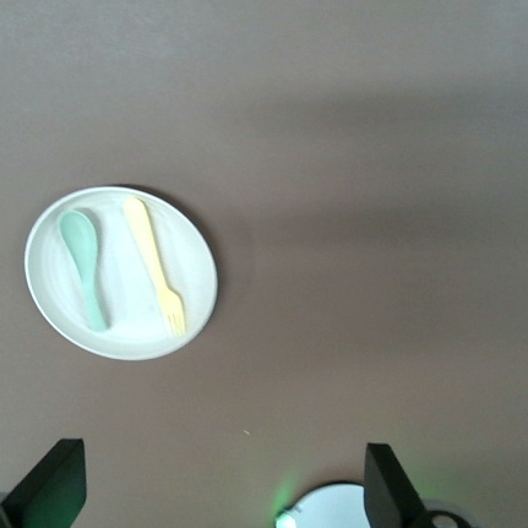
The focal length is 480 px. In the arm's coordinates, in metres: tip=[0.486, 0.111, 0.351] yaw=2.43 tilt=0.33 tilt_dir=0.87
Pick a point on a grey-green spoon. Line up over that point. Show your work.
Grey-green spoon: pixel (76, 229)
Spot straight below the gripper: (243, 211)
Gap right in the picture: about -0.173 m
Gap up in the picture: about -0.013 m
Picture right, in the arm's axes = (cos(yaw), sin(yaw)) = (cos(2.43), sin(2.43)) = (-0.757, 0.653)
Picture up, in the arm's axes = (-sin(yaw), cos(yaw)) = (-0.653, -0.757)
Move = gap right * picture right + gap up * picture up = -0.173 * (-0.757, 0.653) + (-0.013) * (-0.653, -0.757) = (0.139, -0.103) m
New position = tip + move = (0.486, 0.111) + (0.139, -0.103) = (0.625, 0.008) m
Length of the move = sqrt(0.139^2 + (-0.103)^2) = 0.173 m
Lined up before the move (within 0.02 m)? 0.173 >= 0.02, so no
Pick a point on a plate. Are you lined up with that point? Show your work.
Plate: pixel (136, 335)
Spot straight below the gripper: (243, 211)
Gap right in the picture: about -0.128 m
Gap up in the picture: about -0.144 m
Picture right, in the arm's axes = (cos(yaw), sin(yaw)) = (cos(2.43), sin(2.43)) = (-0.757, 0.653)
Picture up, in the arm's axes = (-sin(yaw), cos(yaw)) = (-0.653, -0.757)
Move = gap right * picture right + gap up * picture up = -0.128 * (-0.757, 0.653) + (-0.144) * (-0.653, -0.757) = (0.191, 0.025) m
New position = tip + move = (0.486, 0.111) + (0.191, 0.025) = (0.677, 0.136) m
Length of the move = sqrt(0.191^2 + 0.025^2) = 0.193 m
Lined up (within 0.02 m)? 0.193 >= 0.02, so no
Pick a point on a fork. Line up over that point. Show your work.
Fork: pixel (136, 214)
Spot straight below the gripper: (243, 211)
Gap right in the picture: about -0.109 m
Gap up in the picture: about 0.001 m
Picture right, in the arm's axes = (cos(yaw), sin(yaw)) = (cos(2.43), sin(2.43)) = (-0.757, 0.653)
Picture up, in the arm's axes = (-sin(yaw), cos(yaw)) = (-0.653, -0.757)
Move = gap right * picture right + gap up * picture up = -0.109 * (-0.757, 0.653) + 0.001 * (-0.653, -0.757) = (0.082, -0.072) m
New position = tip + move = (0.486, 0.111) + (0.082, -0.072) = (0.568, 0.039) m
Length of the move = sqrt(0.082^2 + (-0.072)^2) = 0.109 m
Lined up before the move (within 0.02 m)? 0.109 >= 0.02, so no
